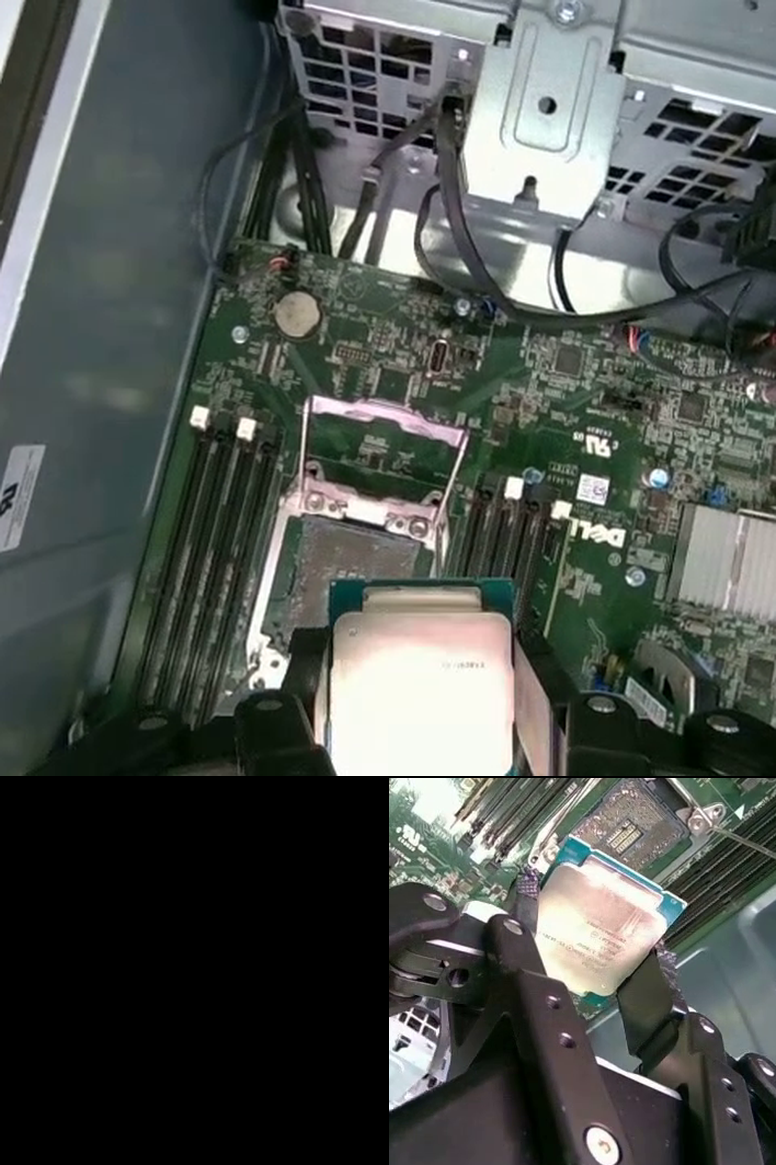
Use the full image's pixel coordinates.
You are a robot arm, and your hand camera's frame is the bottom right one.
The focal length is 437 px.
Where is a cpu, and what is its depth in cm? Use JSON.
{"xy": [605, 926], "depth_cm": 14.2}
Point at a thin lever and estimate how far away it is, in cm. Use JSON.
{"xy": [754, 846], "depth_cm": 25.6}
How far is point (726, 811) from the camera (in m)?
0.25
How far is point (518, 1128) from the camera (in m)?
0.07
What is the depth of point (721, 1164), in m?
0.07
